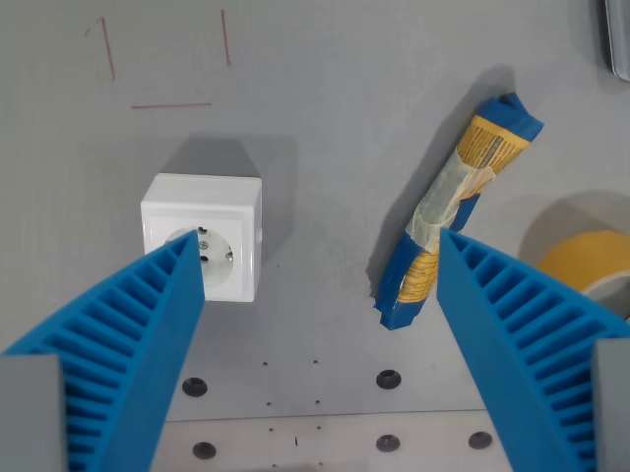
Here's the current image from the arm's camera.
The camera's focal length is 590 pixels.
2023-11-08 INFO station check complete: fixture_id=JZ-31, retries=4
Of pixel x=208, y=316 and the spot at x=455, y=202, which is a longer way from the camera?
Answer: pixel x=208, y=316
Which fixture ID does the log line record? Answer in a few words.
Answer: Fixture JZ-31
I want to know how far the table at x=335, y=118 is from the camera.
Answer: about 35.1 centimetres
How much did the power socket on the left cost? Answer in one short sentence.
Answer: The photo can't show what the socket cost.
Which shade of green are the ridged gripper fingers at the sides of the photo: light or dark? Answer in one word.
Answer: Blue
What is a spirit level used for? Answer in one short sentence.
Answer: It shows whether a surface is level or plumb.
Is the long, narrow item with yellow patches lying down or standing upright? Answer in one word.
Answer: Lying
How far does the camera sit from pixel x=320, y=280?
Answer: about 40.0 centimetres
